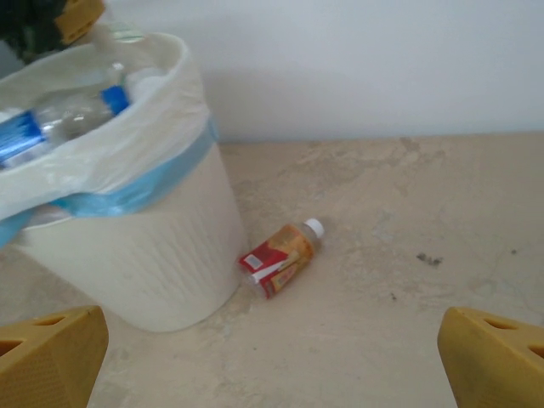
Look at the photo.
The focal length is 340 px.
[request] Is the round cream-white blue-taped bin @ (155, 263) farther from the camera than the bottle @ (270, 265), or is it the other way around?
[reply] The more distant is the bottle.
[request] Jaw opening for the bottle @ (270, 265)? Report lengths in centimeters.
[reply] I'd say 5.9 cm.
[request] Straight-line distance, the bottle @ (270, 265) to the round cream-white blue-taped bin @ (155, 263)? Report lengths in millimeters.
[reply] Roughly 142 mm.
